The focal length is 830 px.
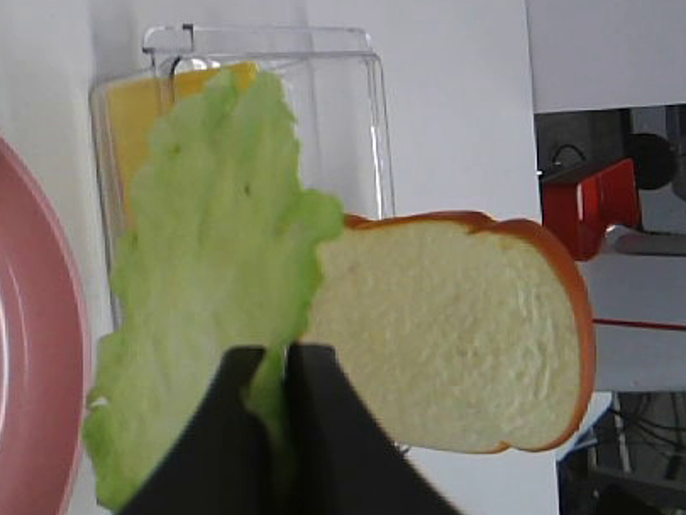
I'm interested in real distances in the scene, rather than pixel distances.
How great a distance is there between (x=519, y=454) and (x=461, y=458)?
0.288 feet

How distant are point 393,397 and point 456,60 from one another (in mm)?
249

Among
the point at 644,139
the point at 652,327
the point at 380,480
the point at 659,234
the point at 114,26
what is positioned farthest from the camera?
the point at 644,139

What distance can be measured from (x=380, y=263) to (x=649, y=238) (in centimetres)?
168.6

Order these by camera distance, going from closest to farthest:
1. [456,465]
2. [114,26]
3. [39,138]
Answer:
[39,138] < [114,26] < [456,465]

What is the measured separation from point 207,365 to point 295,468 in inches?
1.62

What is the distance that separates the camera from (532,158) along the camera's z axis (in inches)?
24.77

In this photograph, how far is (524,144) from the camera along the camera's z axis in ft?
2.03

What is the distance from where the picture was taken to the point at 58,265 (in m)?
0.26

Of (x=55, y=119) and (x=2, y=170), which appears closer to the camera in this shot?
(x=2, y=170)

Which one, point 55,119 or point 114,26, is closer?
point 55,119

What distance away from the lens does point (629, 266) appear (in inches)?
68.83

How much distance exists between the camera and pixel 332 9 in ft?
1.40

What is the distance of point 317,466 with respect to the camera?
0.288 ft

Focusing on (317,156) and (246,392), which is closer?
(246,392)

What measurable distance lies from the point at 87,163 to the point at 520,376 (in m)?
0.19

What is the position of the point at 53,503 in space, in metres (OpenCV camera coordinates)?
(-0.091, 0.077, 0.266)

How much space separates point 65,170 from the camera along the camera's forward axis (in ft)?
0.98

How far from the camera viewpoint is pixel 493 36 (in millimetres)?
574

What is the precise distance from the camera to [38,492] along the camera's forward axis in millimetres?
268

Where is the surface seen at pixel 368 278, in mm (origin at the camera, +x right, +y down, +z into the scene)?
(11, 9, 372)

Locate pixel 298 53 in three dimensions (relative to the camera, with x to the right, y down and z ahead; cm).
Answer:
(-1.8, -8.5, 34.4)

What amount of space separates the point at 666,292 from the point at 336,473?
1.76 m
